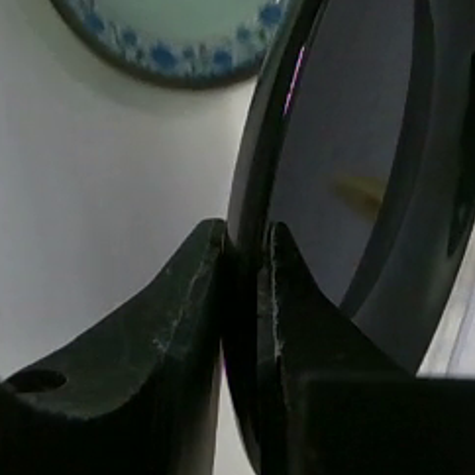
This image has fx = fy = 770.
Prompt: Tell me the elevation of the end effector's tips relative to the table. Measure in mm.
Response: About 198 mm.

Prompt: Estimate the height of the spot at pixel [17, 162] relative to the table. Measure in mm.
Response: About 0 mm.

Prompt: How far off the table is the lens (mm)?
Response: About 323 mm.

